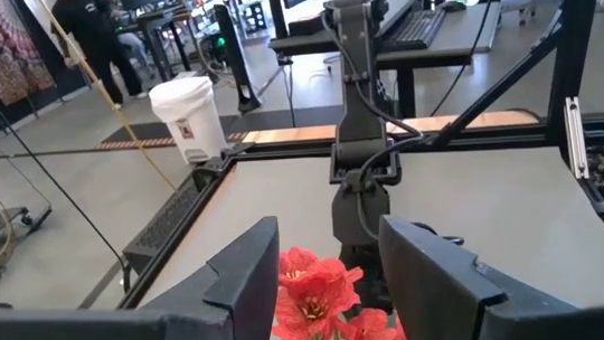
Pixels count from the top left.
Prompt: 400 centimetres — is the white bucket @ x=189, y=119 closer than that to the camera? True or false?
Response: true

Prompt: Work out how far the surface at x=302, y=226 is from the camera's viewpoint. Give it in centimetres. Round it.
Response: 68

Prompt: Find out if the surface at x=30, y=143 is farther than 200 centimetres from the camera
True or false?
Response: true

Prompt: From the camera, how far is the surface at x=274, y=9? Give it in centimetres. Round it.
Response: 142

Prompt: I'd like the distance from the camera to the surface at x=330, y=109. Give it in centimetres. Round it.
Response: 322

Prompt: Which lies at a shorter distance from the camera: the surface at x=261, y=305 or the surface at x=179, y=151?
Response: surface at x=261, y=305

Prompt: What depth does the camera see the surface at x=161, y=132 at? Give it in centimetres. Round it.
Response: 368

